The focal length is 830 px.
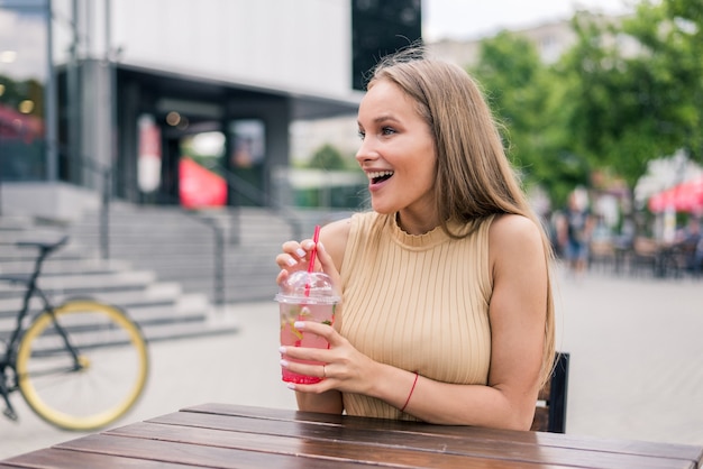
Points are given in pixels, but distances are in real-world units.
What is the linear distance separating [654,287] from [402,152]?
1659 cm

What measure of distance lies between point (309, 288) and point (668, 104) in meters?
22.0

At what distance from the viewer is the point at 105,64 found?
1511 cm

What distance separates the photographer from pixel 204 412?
6.96 feet

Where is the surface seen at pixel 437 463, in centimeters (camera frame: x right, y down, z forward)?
(17, 45, 163)

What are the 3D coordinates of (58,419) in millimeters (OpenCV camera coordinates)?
(-1935, 1222, 5484)

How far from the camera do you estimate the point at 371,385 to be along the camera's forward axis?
189cm

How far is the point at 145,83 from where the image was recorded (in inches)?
790

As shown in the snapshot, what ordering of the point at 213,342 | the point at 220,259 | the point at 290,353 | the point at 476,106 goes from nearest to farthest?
1. the point at 290,353
2. the point at 476,106
3. the point at 213,342
4. the point at 220,259

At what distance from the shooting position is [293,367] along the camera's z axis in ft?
5.78

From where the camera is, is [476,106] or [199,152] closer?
[476,106]

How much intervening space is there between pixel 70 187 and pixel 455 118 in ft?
40.3

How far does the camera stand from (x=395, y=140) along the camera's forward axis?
2.03 m

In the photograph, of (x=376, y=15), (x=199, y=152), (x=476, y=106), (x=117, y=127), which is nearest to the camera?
(x=476, y=106)

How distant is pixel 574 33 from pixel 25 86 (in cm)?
1742

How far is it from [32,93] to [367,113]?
12.1 metres

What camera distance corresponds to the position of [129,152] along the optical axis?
19.8 metres

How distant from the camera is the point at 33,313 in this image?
869 cm

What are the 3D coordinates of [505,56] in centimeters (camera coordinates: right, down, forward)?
(711, -819, 3816)

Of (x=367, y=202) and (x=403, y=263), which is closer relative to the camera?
(x=403, y=263)

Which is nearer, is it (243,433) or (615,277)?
(243,433)

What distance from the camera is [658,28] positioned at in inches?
890

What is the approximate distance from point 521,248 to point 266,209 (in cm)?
1833
